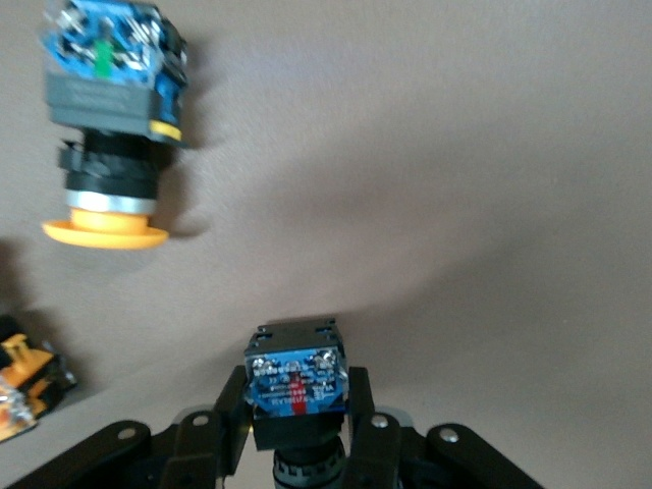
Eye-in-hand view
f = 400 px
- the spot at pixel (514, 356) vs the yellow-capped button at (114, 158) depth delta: 47mm.
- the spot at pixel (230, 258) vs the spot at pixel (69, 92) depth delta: 42mm.
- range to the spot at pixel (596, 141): 160mm.
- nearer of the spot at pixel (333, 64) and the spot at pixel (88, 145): The spot at pixel (88, 145).
